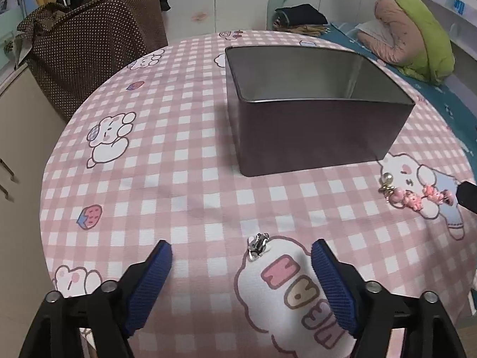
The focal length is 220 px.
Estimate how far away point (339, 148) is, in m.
0.158
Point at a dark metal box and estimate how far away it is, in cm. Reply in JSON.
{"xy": [314, 104], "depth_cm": 12.0}
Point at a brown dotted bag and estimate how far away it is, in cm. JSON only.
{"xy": [98, 43], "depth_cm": 52.1}
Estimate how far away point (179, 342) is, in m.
0.102
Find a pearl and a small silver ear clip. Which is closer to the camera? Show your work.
Pearl: at (388, 178), depth: about 16.1 cm
Small silver ear clip: at (258, 246), depth: about 13.9 cm
Compare the depths: 13.9 < 16.1
Closer: small silver ear clip
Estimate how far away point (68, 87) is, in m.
0.621
